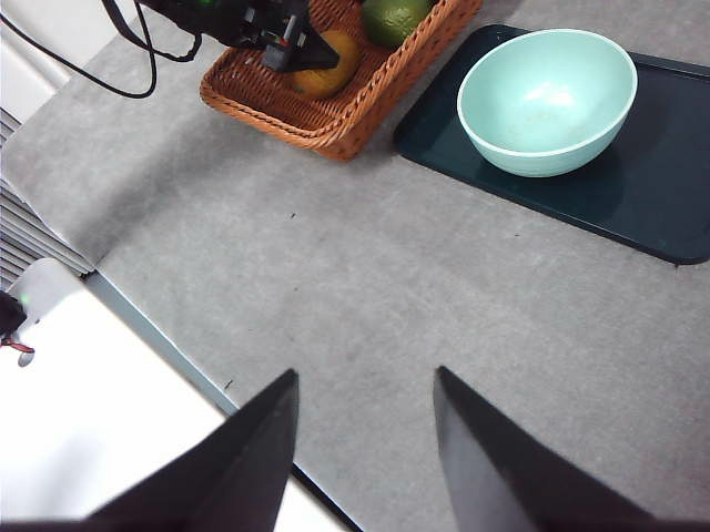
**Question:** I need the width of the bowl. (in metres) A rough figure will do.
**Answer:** Around 0.12 meters.

